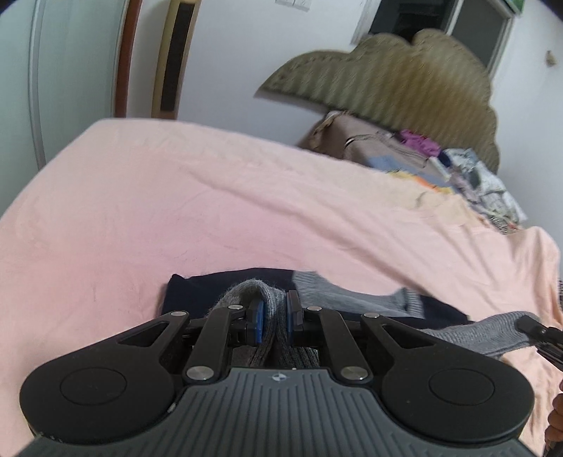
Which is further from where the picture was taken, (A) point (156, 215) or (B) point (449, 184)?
(B) point (449, 184)

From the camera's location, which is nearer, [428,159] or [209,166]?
[209,166]

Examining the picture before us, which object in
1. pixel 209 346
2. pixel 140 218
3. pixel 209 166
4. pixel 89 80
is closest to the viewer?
pixel 209 346

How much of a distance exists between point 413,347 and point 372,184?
23.84 inches

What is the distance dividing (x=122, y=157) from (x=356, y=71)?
4.132 ft

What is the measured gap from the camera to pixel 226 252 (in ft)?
1.08

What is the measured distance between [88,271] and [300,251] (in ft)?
0.91

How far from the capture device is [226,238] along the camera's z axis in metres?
0.34

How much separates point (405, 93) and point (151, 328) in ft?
5.42

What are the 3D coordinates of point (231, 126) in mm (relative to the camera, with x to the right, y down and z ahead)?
(-256, -609, 1334)

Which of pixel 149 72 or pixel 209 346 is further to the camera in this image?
pixel 149 72

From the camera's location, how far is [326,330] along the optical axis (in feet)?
0.27

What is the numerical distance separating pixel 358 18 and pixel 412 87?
51.5 centimetres

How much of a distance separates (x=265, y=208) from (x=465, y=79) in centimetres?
176.8

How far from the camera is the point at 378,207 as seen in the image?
54.2 cm

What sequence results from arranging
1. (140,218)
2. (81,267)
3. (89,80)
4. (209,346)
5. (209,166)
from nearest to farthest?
(209,346) → (81,267) → (140,218) → (209,166) → (89,80)

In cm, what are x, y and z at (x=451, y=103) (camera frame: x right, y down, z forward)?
(114.3, -88.8, 128.5)

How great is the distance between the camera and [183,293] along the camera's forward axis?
0.24m

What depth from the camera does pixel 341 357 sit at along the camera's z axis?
2.65 inches

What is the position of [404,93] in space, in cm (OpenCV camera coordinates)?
(73.4, -84.5, 124.1)

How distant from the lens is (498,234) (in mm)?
696

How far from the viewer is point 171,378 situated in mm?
57

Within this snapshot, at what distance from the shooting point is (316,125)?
4.491 feet
